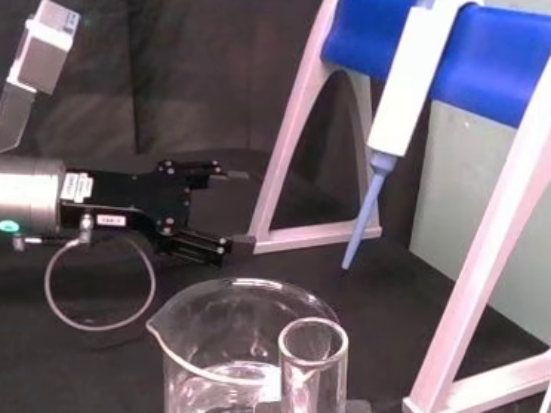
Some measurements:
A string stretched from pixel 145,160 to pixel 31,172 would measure 18 inches.
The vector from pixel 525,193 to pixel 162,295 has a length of 13 inches.
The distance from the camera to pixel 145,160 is 35 inches.
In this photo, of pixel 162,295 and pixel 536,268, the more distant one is pixel 536,268.
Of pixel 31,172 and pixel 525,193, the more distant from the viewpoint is pixel 31,172.
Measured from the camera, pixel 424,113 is 38 inches away.
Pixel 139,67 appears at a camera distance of 34 inches.
